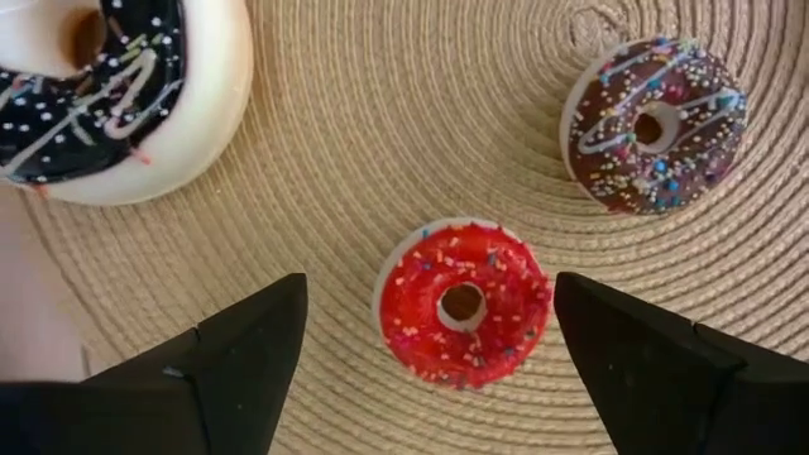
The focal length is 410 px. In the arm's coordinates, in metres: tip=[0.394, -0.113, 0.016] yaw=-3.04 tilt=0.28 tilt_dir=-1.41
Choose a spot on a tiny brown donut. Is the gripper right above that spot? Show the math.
Tiny brown donut: pixel (654, 124)
Where the gripper would land: (441, 291)
Gap right in the picture ≈ 0.061 m
Gap up in the picture ≈ 0.047 m
Picture right, in the arm's axes = (cos(yaw), sin(yaw)) = (cos(-3.04), sin(-3.04)) = (-0.995, -0.101)
Picture up, in the arm's axes = (-sin(yaw), cos(yaw)) = (0.101, -0.995)
Move = gap right × picture right + gap up × picture up = 0.061 × (-0.995, -0.101) + 0.047 × (0.101, -0.995) = (-0.056, -0.053) m
Target = tip + move = (0.394, -0.113) + (-0.056, -0.053) = (0.338, -0.166) m
Distance to move = √((-0.056)² + (-0.053)²) = 0.077 m
Lined up (within 0.02 m)? 0.077 ≥ 0.02, so no
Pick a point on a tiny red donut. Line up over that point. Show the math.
Tiny red donut: pixel (464, 303)
Where the gripper would land: (441, 291)
Gap right in the picture ≈ 0.008 m
Gap up in the picture ≈ -0.007 m
Picture right, in the arm's axes = (cos(yaw), sin(yaw)) = (cos(-3.04), sin(-3.04)) = (-0.995, -0.101)
Picture up, in the arm's axes = (-sin(yaw), cos(yaw)) = (0.101, -0.995)
Move = gap right × picture right + gap up × picture up = 0.008 × (-0.995, -0.101) + (-0.007) × (0.101, -0.995) = (-0.009, 0.006) m
Target = tip + move = (0.394, -0.113) + (-0.009, 0.006) = (0.385, -0.107) m
Distance to move = √((-0.009)² + 0.006²) = 0.011 m
Lined up before the move (within 0.02 m)? 0.011 < 0.02, so yes
